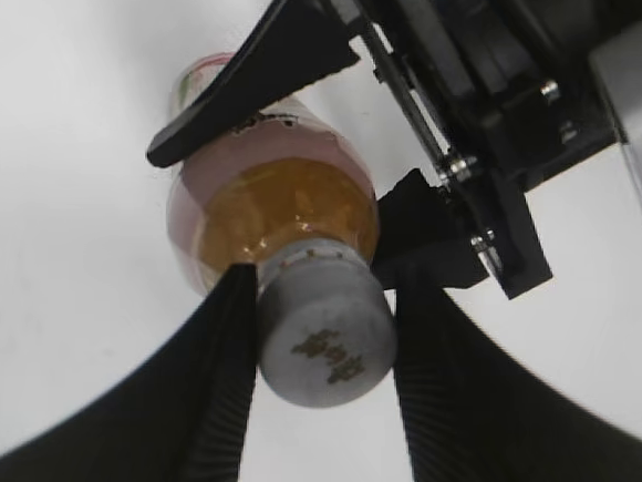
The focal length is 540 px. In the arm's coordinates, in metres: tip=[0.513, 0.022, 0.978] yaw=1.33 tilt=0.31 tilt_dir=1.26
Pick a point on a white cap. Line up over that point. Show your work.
White cap: at (328, 338)
Spot straight below the gripper: (328, 309)
Offset right in the picture ≈ -0.005 m
Offset up in the picture ≈ 0.004 m
Picture right, in the arm's axes = (cos(yaw), sin(yaw)) = (cos(1.33), sin(1.33)) = (0.238, 0.971)
Picture up, in the arm's axes = (-sin(yaw), cos(yaw)) = (-0.971, 0.238)
Move = offset right × picture right + offset up × picture up = -0.005 × (0.238, 0.971) + 0.004 × (-0.971, 0.238) = (-0.005, -0.004) m
Target = tip + move = (0.513, 0.022) + (-0.005, -0.004) = (0.508, 0.018) m
Length of the move = √((-0.005)² + (-0.004)²) = 0.006 m
Lined up before the move (within 0.02 m)? 0.006 < 0.02, so yes
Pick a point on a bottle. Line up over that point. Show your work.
Bottle: at (270, 200)
Spot straight below the gripper: (328, 309)
Offset right in the picture ≈ -0.006 m
Offset up in the picture ≈ 0.015 m
Picture right, in the arm's axes = (cos(yaw), sin(yaw)) = (cos(1.33), sin(1.33)) = (0.238, 0.971)
Picture up, in the arm's axes = (-sin(yaw), cos(yaw)) = (-0.971, 0.238)
Move = offset right × picture right + offset up × picture up = -0.006 × (0.238, 0.971) + 0.015 × (-0.971, 0.238) = (-0.016, -0.002) m
Target = tip + move = (0.513, 0.022) + (-0.016, -0.002) = (0.497, 0.020) m
Length of the move = √((-0.016)² + (-0.002)²) = 0.016 m
Lined up before the move (within 0.02 m)? 0.016 < 0.02, so yes
